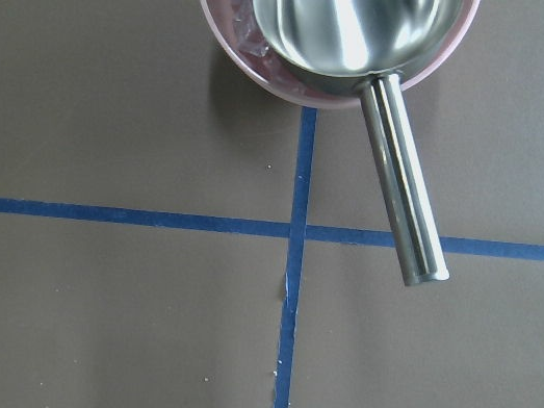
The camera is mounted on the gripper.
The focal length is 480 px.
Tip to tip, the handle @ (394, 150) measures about 3.7 inches.
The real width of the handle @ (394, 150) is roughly 0.7 inches.
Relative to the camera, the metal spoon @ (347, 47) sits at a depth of 9.2 inches.
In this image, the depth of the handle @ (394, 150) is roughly 8.4 inches.
